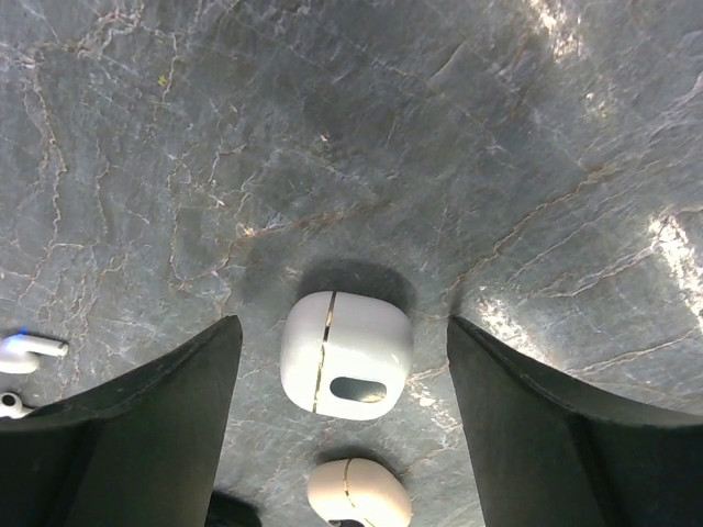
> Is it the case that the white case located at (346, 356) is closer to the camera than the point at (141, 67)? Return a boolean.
False
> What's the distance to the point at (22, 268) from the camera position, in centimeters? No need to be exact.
Approximately 16 cm
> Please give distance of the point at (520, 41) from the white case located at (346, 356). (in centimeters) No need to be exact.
Approximately 10 cm
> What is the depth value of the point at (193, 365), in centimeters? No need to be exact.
Approximately 10 cm
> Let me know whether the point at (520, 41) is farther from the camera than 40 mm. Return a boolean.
True
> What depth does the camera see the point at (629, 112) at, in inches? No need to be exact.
Approximately 4 in
